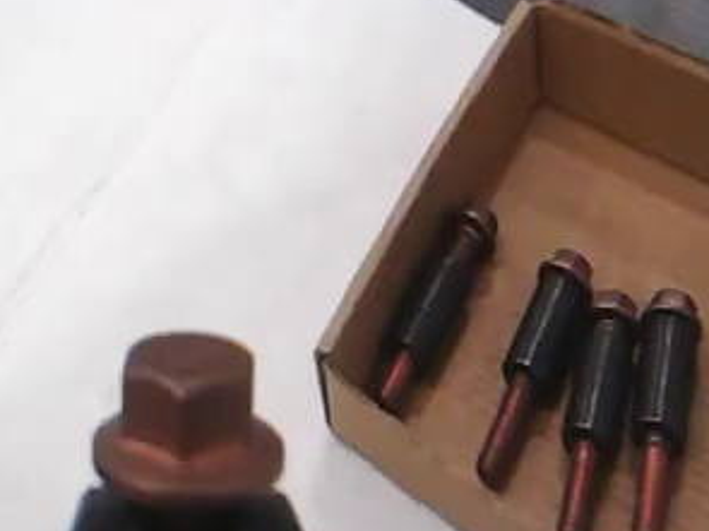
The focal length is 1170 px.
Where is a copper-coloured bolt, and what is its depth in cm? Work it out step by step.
Position in the image: (186, 438)
Endpoints: (188, 335), (188, 498)
Size in pixels = 498 - 335 = 163 px
Actual size ~ 1.5 cm
Depth = focal length * actual size / size in pixels = 1170 * 1.5 / 163 = 10.8 cm
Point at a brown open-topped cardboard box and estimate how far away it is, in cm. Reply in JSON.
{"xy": [609, 147], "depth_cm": 40.9}
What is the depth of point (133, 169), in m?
0.449
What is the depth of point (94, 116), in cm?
46.9
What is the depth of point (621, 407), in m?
0.346
